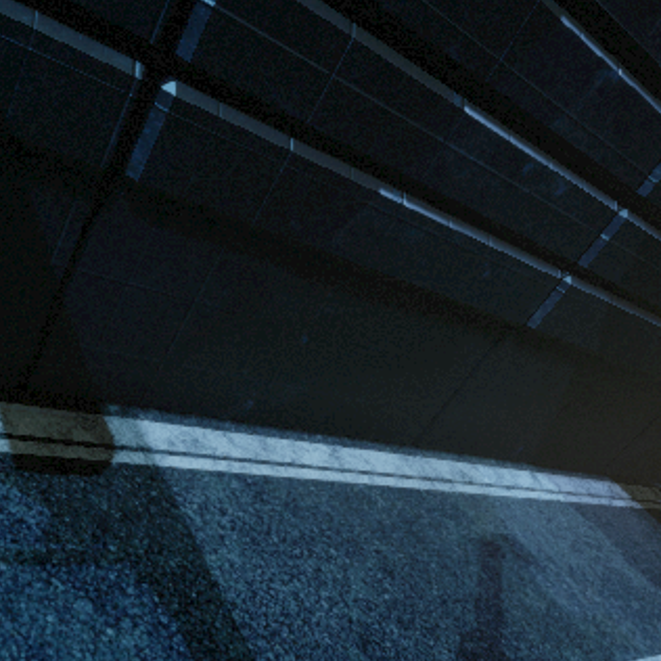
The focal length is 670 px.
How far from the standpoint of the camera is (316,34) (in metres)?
5.49

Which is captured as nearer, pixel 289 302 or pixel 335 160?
pixel 335 160

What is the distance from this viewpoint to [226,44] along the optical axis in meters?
5.13

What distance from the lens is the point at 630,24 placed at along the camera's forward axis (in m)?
7.22

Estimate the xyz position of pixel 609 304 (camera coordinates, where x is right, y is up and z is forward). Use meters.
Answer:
(3.64, 0.24, 10.09)

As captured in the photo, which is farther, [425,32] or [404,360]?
[404,360]

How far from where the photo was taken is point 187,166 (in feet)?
17.9

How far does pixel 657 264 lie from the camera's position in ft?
33.1

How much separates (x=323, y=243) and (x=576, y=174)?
3.17 meters

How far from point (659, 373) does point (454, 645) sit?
24.2 feet

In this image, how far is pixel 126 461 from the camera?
6.04 meters

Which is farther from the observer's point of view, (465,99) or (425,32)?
(465,99)

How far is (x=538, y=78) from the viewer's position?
6985 millimetres

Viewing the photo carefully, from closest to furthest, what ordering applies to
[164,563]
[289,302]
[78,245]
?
[164,563], [78,245], [289,302]

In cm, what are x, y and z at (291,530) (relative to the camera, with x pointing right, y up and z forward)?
(-40, -205, 664)

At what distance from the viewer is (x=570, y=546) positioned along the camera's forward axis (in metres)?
10.4

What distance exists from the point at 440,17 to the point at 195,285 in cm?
293

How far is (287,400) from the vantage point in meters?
8.10

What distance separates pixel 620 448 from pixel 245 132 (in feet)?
36.9

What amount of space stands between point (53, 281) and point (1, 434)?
141 cm

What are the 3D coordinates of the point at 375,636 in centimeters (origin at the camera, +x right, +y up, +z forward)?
(40, -281, 595)

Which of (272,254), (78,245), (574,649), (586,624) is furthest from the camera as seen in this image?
(586,624)

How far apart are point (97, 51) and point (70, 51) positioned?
7.9 inches
